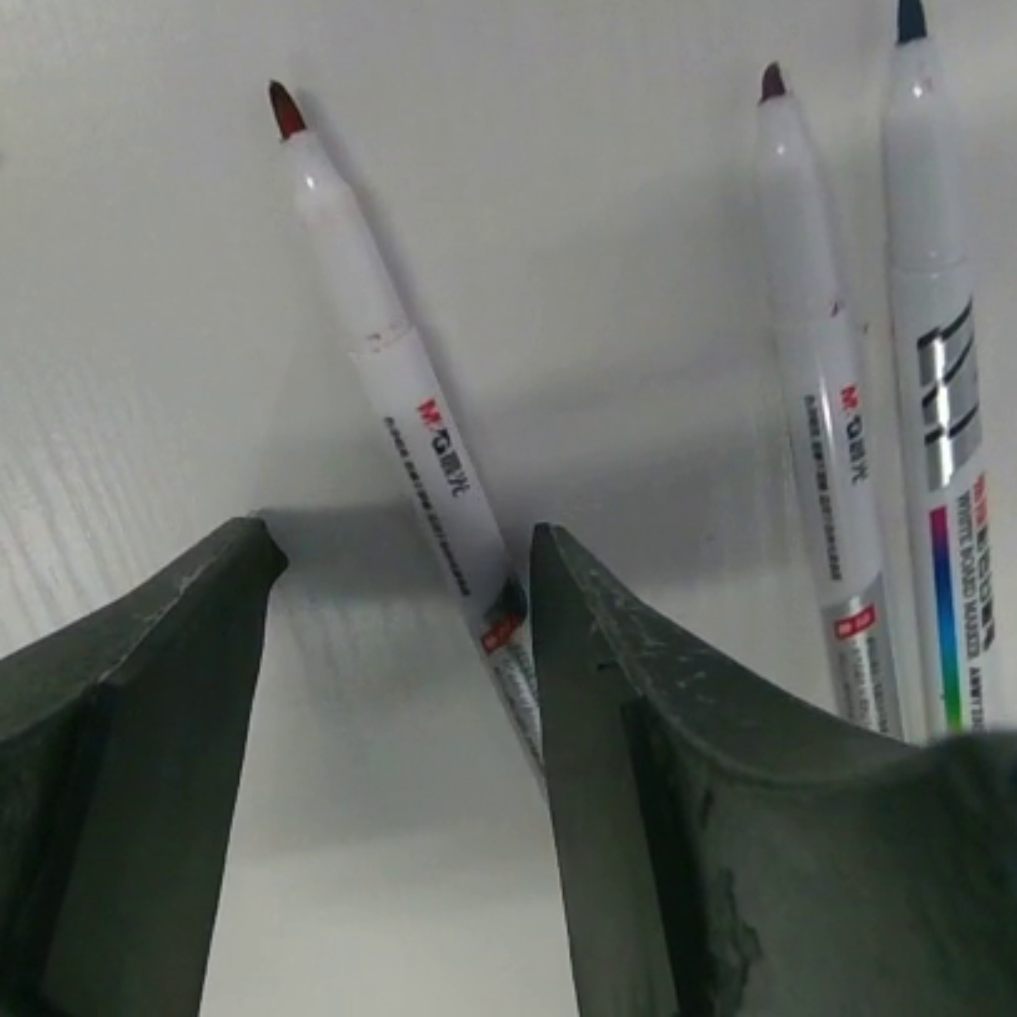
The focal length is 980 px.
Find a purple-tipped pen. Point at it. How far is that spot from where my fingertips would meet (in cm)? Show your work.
Where the fingertips would meet: at (445, 547), depth ≈ 14.9 cm
Purple-tipped pen: at (815, 393), depth ≈ 13.7 cm
Forward = object depth - fingertip depth = 13.7 - 14.9 = -1.2 cm
Right of the fingertips ≈ 5.2 cm
Down from the fingertips ≈ -2.3 cm
Total distance = √(forward² + right² + down²) = √((-1.2)² + 5.2² + (-2.3)²) = 5.8 cm
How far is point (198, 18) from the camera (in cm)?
12.3
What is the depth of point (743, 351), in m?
0.140
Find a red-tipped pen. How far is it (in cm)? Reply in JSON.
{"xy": [391, 383], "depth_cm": 14.0}
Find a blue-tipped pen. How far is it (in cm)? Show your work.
Position in the image: (938, 368)
Edges: (895, 361), (977, 356)
Span in the image = √((977 - 895)² + (361 - 356)²) = 82 px
Actual span ≈ 1.1 cm
Distance = focal length × actual span / span in the image = 980 × 1.1 / 82 = 13.1 cm
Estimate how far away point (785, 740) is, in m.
0.069
